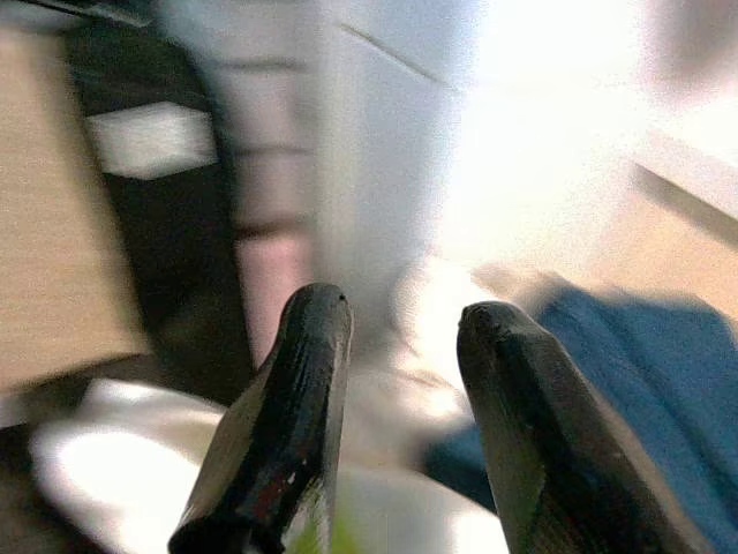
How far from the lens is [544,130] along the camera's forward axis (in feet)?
0.820

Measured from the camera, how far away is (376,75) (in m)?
0.257

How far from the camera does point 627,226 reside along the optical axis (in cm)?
33.4

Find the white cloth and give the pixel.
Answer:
(103, 462)

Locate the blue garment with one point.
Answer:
(646, 368)

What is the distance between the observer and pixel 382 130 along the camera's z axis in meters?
0.264

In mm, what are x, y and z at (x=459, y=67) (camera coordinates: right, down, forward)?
(40, -89, 205)

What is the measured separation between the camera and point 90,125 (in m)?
0.310

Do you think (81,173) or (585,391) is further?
(81,173)

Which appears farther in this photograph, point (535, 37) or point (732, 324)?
point (732, 324)

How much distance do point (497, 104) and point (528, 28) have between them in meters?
0.034

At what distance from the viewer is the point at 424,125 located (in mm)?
230

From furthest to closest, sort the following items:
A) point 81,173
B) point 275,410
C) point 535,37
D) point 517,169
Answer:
1. point 81,173
2. point 517,169
3. point 535,37
4. point 275,410

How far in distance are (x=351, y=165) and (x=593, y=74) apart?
5.70 inches

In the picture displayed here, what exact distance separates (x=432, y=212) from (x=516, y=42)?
0.089 meters

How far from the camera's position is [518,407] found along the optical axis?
66 millimetres

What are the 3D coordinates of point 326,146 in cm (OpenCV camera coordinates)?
(-2.8, -8.5, 32.0)

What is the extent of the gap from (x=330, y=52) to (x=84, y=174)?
0.188 meters

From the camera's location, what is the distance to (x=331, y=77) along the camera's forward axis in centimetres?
29.7
